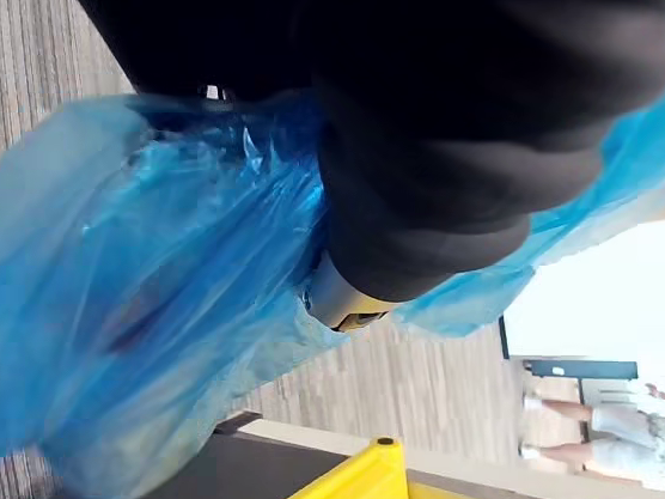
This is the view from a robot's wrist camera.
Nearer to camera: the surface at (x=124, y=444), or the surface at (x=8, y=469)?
The surface at (x=124, y=444)
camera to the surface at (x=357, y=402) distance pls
967 millimetres
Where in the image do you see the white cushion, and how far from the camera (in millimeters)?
I can't find the white cushion in this picture.
